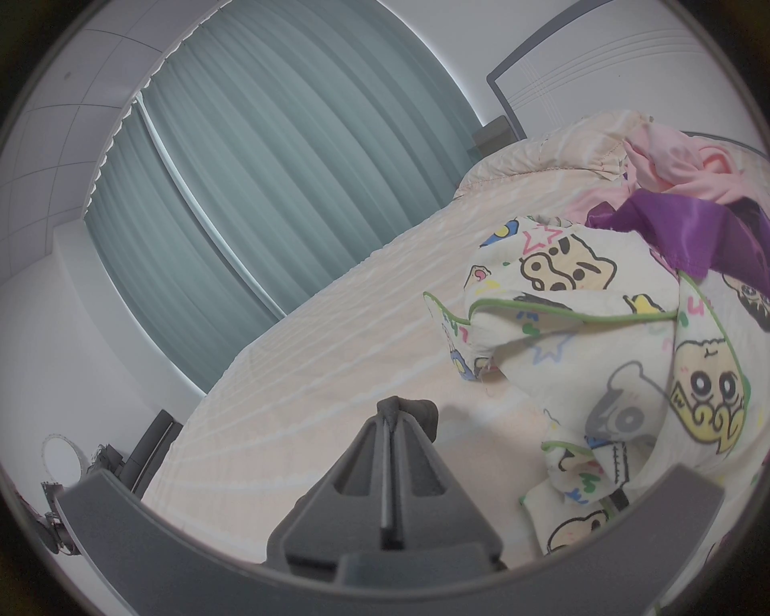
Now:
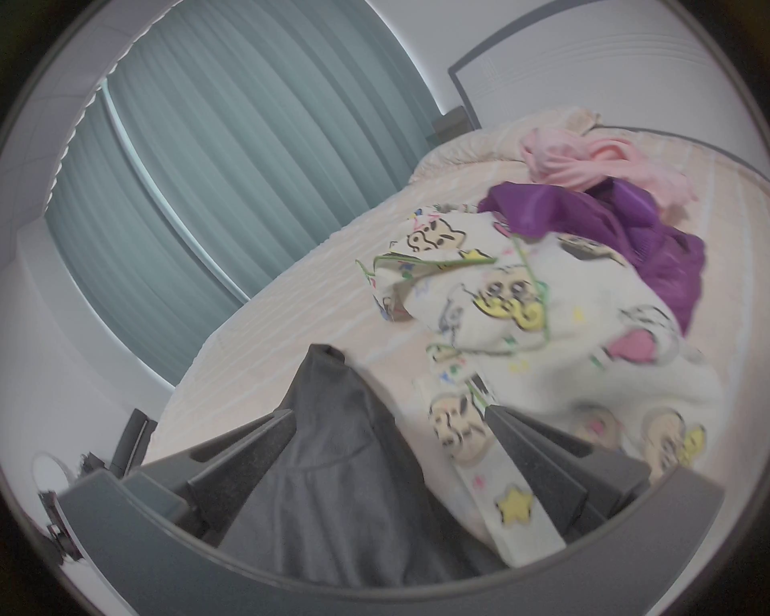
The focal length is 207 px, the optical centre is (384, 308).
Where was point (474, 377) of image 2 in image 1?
[615, 493]
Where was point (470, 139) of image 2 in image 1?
[524, 147]
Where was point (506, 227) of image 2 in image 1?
[662, 258]
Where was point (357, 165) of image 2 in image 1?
[398, 181]
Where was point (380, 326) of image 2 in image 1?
[454, 386]
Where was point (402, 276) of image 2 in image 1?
[523, 330]
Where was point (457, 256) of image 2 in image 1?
[626, 308]
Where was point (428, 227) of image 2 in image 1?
[557, 249]
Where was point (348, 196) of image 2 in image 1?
[389, 213]
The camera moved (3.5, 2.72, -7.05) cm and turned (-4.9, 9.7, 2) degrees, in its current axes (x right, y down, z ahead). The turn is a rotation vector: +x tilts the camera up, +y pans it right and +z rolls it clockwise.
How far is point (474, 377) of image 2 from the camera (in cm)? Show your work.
Match in image 1: (615, 493)
Lens distortion: too large to triangulate
Depth: about 13.4 cm
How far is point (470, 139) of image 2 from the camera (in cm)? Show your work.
Match in image 1: (524, 147)
Lens distortion: too large to triangulate
Depth: about 52.8 cm
